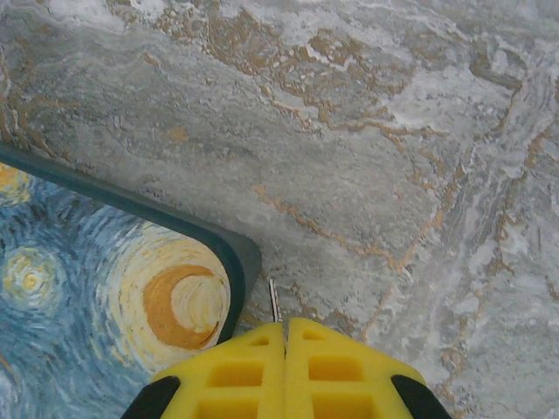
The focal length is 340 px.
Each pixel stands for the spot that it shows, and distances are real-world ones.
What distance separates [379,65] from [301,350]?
0.136 m

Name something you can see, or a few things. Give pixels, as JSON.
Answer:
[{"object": "key", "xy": [275, 305]}]

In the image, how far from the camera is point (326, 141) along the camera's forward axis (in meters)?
0.157

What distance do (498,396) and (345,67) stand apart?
0.162 m

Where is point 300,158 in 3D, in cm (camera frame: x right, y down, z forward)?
(0.9, -2.4, 15.6)

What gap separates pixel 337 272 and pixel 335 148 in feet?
0.185

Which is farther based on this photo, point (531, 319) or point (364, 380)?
point (531, 319)

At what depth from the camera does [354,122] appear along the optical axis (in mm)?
157

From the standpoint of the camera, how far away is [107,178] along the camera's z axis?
0.519ft

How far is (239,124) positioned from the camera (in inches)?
6.22

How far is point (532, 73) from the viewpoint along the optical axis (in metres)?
0.156

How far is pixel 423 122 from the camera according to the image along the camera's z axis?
156 mm

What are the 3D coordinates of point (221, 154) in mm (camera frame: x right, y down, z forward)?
(-27, -25, 158)

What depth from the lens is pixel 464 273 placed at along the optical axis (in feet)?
0.497

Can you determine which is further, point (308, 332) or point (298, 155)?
point (298, 155)

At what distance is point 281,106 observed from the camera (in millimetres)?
158

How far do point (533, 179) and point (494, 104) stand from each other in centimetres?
3.8
